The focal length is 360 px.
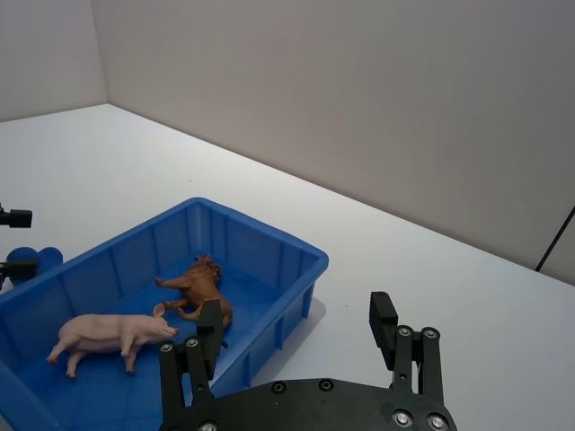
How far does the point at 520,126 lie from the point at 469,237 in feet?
0.540

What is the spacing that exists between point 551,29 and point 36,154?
0.762 m

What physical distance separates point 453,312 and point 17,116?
2.954 ft

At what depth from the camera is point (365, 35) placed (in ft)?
1.562

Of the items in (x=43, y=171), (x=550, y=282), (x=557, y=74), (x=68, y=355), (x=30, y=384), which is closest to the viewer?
(x=30, y=384)

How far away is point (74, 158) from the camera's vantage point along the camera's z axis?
2.014ft

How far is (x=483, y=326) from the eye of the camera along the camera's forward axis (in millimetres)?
372

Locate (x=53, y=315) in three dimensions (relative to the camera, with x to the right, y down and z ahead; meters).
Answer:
(-0.193, 0.083, 0.291)

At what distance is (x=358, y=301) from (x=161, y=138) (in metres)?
0.536

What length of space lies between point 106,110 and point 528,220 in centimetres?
87.0

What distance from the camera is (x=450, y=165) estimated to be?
48.1 cm

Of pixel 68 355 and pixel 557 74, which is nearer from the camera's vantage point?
pixel 68 355

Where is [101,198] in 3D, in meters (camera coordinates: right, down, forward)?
(-0.269, -0.025, 0.515)

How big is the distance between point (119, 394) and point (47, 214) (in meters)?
0.307

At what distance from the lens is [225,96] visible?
0.665 m

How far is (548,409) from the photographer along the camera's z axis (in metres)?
0.300

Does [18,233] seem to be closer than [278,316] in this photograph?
No

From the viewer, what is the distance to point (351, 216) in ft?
1.766

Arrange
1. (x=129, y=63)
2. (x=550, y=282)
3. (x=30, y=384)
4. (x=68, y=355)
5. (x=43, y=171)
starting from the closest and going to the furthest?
(x=30, y=384)
(x=68, y=355)
(x=550, y=282)
(x=43, y=171)
(x=129, y=63)

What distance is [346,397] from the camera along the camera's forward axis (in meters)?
0.107

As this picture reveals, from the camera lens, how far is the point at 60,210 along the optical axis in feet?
1.578

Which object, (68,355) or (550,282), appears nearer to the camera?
(68,355)

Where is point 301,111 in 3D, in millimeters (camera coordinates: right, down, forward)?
(25, -172, 582)
